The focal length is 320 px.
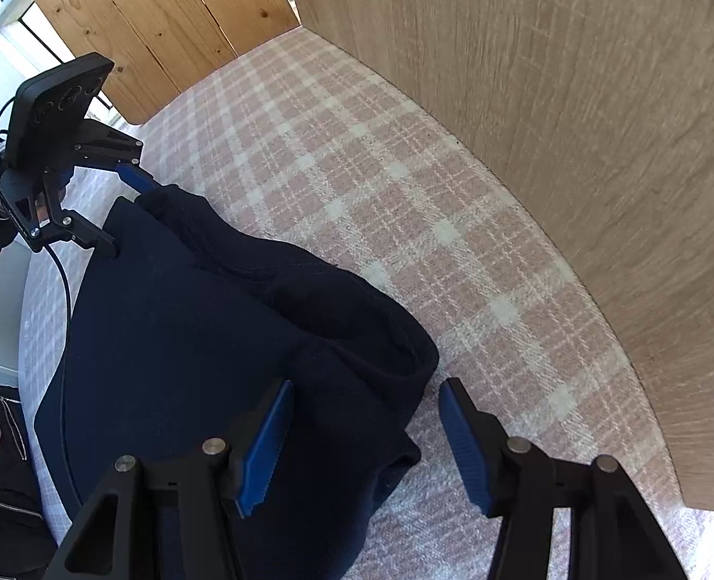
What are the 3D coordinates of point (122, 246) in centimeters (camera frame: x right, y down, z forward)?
(-17.0, -3.3, 18.7)

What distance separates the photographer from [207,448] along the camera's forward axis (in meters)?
0.070

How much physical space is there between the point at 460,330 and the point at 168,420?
0.496ft

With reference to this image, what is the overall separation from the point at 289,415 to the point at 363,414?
28 mm

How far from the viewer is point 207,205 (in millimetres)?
192

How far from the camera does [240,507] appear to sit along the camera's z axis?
0.057m

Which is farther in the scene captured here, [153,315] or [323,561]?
[153,315]

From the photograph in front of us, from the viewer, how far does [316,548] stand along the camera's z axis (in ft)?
0.314

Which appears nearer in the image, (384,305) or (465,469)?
(465,469)

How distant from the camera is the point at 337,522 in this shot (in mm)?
100

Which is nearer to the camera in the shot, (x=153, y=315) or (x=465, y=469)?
(x=465, y=469)

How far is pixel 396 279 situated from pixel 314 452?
86 mm

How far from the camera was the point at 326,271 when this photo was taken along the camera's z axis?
15.1 centimetres

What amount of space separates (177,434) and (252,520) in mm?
61

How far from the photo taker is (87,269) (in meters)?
0.195

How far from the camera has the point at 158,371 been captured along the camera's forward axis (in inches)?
5.74

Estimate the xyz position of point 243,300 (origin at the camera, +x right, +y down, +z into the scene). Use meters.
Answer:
(-0.053, 0.005, 0.144)
